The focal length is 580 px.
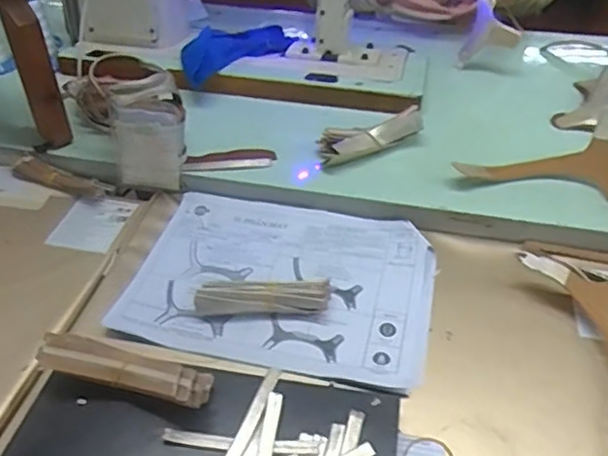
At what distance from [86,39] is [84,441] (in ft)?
2.12

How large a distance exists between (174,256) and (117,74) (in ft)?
0.81

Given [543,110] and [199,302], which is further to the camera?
[543,110]

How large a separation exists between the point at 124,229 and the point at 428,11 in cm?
72.6

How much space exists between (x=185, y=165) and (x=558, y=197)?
43.4cm

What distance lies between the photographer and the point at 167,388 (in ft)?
1.51

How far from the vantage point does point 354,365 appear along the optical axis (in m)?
0.53

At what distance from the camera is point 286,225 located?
67.1 cm

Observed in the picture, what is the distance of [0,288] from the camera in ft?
1.95

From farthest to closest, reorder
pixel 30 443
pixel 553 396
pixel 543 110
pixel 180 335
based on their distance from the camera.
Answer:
pixel 543 110 → pixel 180 335 → pixel 553 396 → pixel 30 443

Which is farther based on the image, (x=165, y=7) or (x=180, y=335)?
(x=165, y=7)

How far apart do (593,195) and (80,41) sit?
0.75 meters

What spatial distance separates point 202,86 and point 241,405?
0.49 meters

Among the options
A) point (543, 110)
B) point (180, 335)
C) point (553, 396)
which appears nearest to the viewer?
point (553, 396)

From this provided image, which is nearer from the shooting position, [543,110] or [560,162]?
[560,162]

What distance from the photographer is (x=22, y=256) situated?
62.4cm

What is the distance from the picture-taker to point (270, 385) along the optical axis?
0.49m

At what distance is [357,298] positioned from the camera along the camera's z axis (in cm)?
59.1

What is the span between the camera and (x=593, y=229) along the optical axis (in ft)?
2.06

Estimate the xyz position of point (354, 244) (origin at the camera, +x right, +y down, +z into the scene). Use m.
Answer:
(0.055, 0.018, 0.643)

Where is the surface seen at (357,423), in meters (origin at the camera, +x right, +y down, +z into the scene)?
(0.043, 0.157, 0.465)

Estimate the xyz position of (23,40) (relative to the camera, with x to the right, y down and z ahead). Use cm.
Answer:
(-31.5, -21.0, 65.1)

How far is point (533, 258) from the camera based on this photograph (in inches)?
23.03
